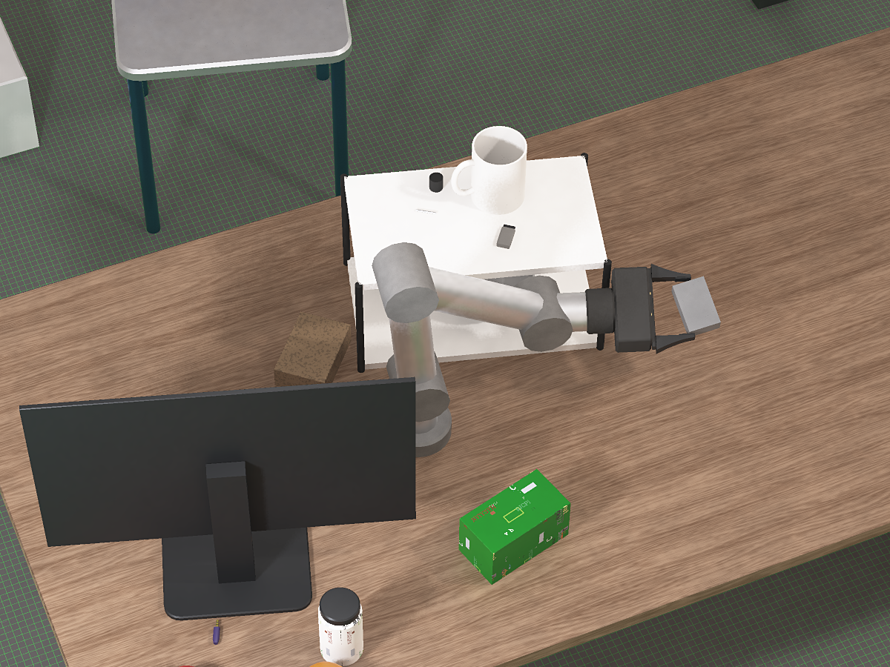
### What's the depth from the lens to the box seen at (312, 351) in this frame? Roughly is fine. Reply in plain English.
From the lens, the box seen at (312, 351) is about 394 cm away.

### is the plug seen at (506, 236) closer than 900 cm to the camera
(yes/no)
Yes.

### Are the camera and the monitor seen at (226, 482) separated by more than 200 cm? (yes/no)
Yes.

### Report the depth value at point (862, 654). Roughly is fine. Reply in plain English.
The distance between the lens and point (862, 654) is 435 cm.

